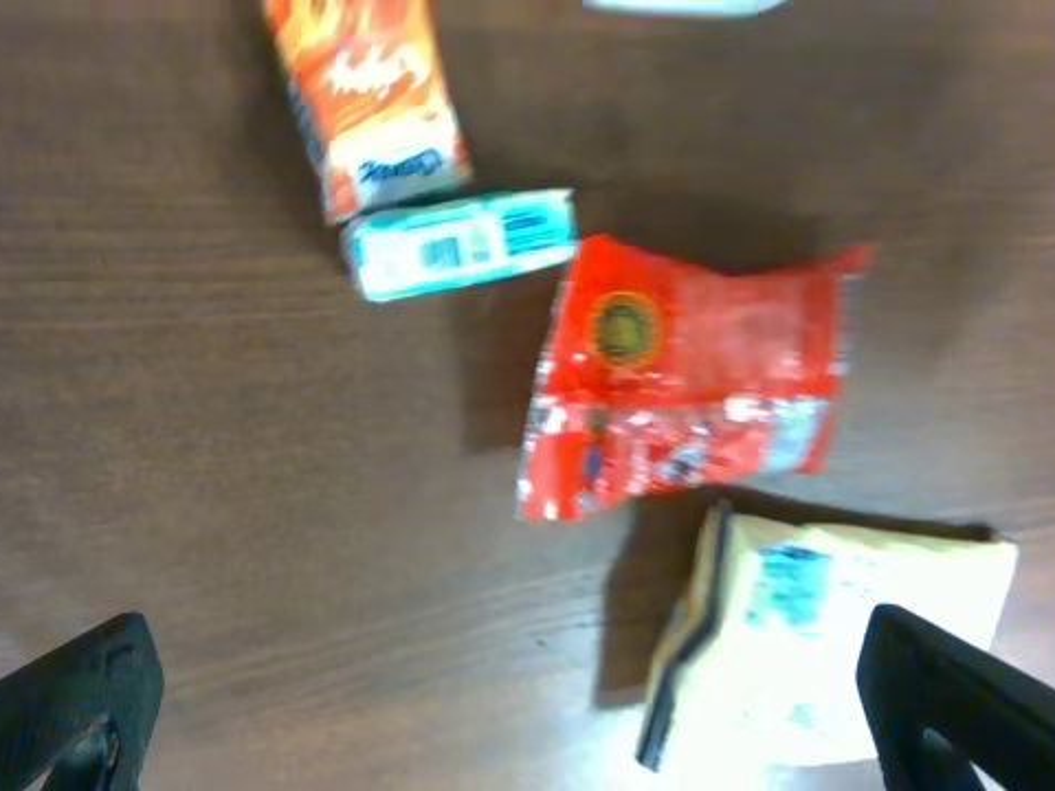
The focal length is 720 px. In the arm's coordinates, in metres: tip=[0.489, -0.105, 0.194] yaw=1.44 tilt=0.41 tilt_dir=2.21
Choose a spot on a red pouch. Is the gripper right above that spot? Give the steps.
Red pouch: at (691, 372)
Where the gripper would land: (360, 395)
Gap right in the picture ≈ 0.125 m
Gap up in the picture ≈ 0.011 m
Picture right, in the arm's axes = (cos(yaw), sin(yaw)) = (cos(1.44), sin(1.44)) = (0.130, 0.991)
Picture up, in the arm's axes = (-sin(yaw), cos(yaw)) = (-0.991, 0.130)
Move = gap right × picture right + gap up × picture up = 0.125 × (0.130, 0.991) + 0.011 × (-0.991, 0.130) = (0.005, 0.125) m
New position = tip + move = (0.489, -0.105) + (0.005, 0.125) = (0.494, 0.020) m
Distance to move = √(0.005² + 0.125²) = 0.125 m
Lined up (within 0.02 m)? 0.125 ≥ 0.02, so no
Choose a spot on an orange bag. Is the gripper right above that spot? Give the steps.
Orange bag: at (372, 108)
Where the gripper would land: (360, 395)
Gap right in the picture ≈ 0.005 m
Gap up in the picture ≈ 0.103 m
Picture right, in the arm's axes = (cos(yaw), sin(yaw)) = (cos(1.44), sin(1.44)) = (0.130, 0.991)
Picture up, in the arm's axes = (-sin(yaw), cos(yaw)) = (-0.991, 0.130)
Move = gap right × picture right + gap up × picture up = 0.005 × (0.130, 0.991) + 0.103 × (-0.991, 0.130) = (-0.101, 0.018) m
New position = tip + move = (0.489, -0.105) + (-0.101, 0.018) = (0.388, -0.087) m
Distance to move = √((-0.101)² + 0.018²) = 0.103 m
Lined up (within 0.02 m)? 0.103 ≥ 0.02, so no
